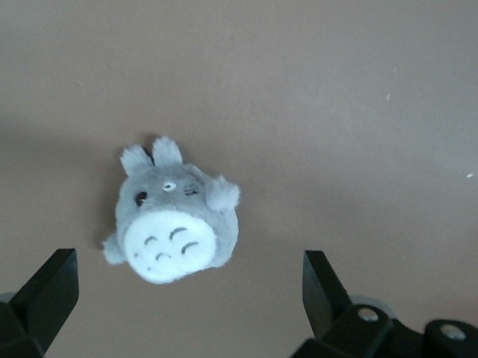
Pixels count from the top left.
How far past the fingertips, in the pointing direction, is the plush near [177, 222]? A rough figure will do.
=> In the gripper's forward direction, the gap from the tips to the plush near [177, 222] measures 0.07 meters.
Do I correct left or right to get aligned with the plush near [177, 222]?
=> Measured against the claw, the plush near [177, 222] lies left.
